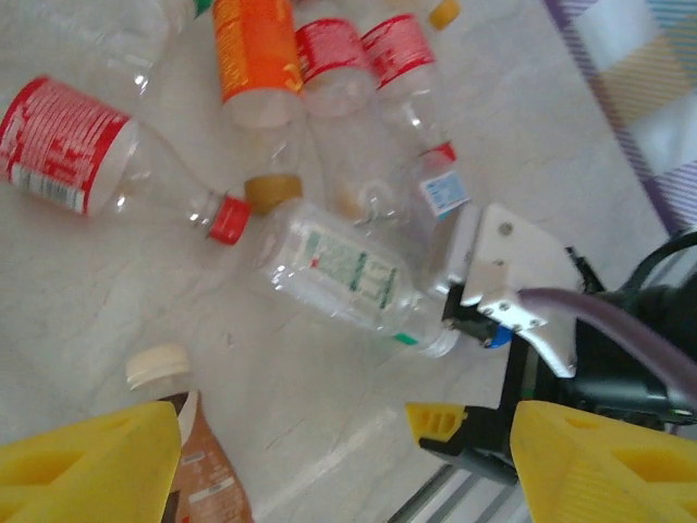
- lateral correction for the orange label at 255,33: left
- Camera frame vertical offset sign from the gripper's centerline for the orange label at 255,33: up
- the orange label at 255,33 offset from the fingertips along pointing direction: 25.3 cm
